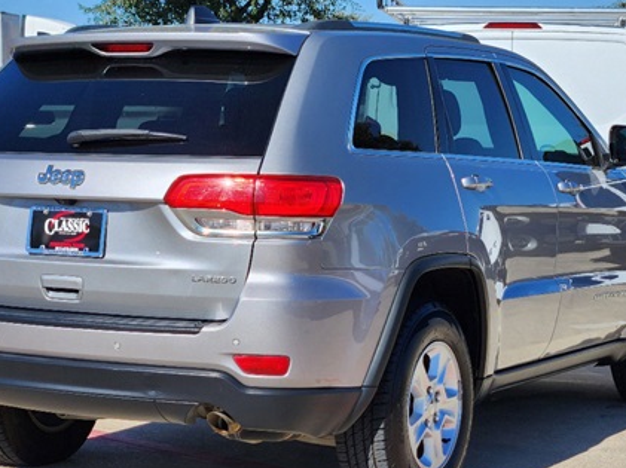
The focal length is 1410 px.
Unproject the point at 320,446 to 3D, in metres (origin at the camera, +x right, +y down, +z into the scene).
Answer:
(0.04, 1.01, 6.69)

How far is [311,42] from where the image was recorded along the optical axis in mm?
5215

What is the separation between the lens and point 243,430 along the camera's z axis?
4.95 m

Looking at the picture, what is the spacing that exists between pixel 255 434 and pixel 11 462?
5.02 ft

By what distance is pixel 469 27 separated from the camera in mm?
11355

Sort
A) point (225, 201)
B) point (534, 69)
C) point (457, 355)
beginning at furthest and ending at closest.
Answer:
point (534, 69)
point (457, 355)
point (225, 201)

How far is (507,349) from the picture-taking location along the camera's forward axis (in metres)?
6.11

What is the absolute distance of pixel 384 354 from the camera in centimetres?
505

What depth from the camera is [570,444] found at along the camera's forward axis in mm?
6823

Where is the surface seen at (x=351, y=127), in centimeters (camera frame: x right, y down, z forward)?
(14, -39, 512)

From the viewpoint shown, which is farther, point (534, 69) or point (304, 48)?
point (534, 69)

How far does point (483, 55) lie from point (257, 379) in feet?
7.58

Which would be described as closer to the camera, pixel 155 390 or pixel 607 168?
pixel 155 390

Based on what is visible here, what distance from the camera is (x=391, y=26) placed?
5884 mm

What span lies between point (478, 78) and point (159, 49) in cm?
174

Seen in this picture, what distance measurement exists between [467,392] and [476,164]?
3.15ft

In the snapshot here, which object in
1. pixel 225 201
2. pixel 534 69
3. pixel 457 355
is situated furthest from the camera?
pixel 534 69

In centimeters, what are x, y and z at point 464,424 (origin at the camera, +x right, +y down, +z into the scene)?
(61, 76, 569)

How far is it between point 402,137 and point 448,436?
47.2 inches

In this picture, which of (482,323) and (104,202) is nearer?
(104,202)

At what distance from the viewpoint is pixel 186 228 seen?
15.8ft

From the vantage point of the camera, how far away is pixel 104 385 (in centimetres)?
488

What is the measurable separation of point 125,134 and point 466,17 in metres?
7.25
